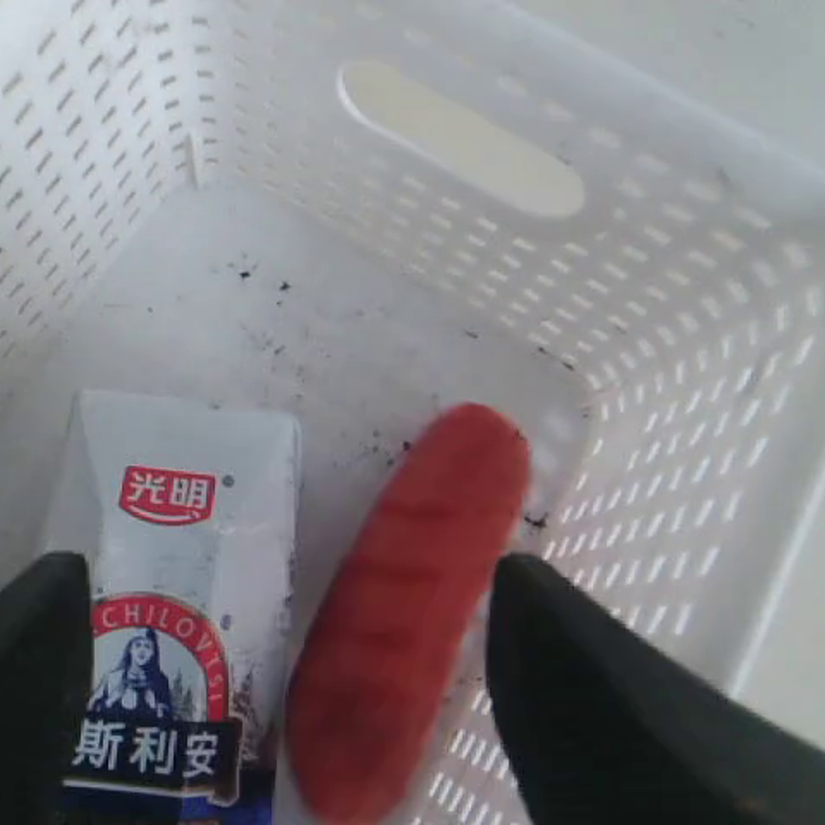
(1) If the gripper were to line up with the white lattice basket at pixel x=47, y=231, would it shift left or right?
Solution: Left, I think.
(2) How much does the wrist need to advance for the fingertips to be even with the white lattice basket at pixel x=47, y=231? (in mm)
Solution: Estimated 82mm.
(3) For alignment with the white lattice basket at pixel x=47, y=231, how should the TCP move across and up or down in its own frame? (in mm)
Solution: Go 52mm left and 39mm up.
